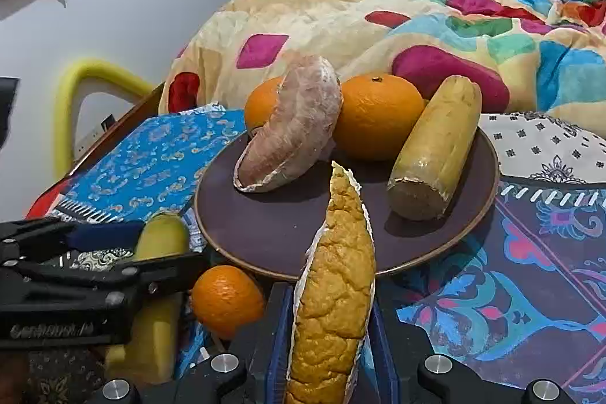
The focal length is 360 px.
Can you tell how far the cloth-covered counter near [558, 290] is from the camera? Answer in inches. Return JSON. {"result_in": 6.0}
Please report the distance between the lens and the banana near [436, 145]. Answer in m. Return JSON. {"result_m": 0.181}
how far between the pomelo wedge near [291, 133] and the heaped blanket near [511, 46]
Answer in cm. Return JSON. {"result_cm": 42.4}
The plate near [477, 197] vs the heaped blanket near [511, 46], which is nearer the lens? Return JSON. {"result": "plate"}
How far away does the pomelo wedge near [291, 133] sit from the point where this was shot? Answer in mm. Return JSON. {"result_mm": 211}
